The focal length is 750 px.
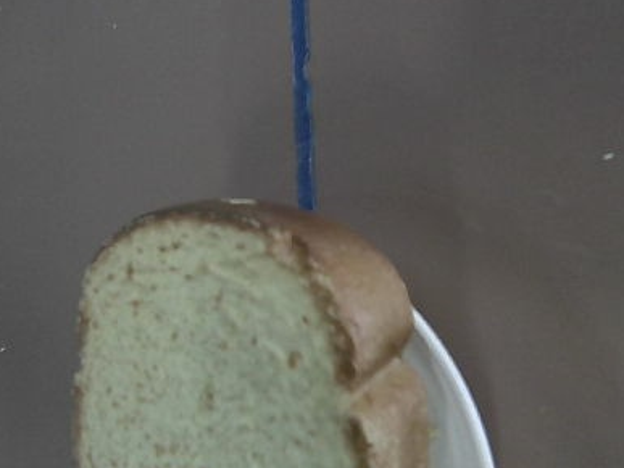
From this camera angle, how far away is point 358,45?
31.1cm

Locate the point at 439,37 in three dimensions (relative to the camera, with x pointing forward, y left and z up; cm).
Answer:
(29.0, -5.0, 7.7)

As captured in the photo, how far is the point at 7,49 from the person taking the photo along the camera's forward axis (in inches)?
18.04

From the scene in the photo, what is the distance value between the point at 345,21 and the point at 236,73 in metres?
0.064

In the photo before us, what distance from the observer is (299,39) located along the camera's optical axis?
0.329 metres

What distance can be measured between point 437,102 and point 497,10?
1.60 inches

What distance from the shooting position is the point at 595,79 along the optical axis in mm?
257

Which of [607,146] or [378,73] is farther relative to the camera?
[378,73]

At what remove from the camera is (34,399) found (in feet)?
1.510

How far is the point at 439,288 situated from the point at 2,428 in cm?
32.7

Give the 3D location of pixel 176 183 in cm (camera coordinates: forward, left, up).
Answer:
(37.8, 6.9, 2.6)

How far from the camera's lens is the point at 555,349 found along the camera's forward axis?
272 millimetres

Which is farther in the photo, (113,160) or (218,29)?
(113,160)

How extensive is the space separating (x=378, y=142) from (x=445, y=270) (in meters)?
0.060

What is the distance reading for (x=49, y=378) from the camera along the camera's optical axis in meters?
0.450

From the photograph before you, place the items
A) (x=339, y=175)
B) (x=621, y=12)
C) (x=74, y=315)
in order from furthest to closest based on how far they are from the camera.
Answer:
1. (x=74, y=315)
2. (x=339, y=175)
3. (x=621, y=12)

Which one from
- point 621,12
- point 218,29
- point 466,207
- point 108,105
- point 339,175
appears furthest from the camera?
point 108,105

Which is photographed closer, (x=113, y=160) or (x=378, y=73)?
(x=378, y=73)

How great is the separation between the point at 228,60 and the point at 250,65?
0.57 inches

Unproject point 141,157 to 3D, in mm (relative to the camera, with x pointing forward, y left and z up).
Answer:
(392, 91, 41)

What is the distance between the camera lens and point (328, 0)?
31.9 cm

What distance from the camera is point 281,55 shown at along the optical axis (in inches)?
13.19
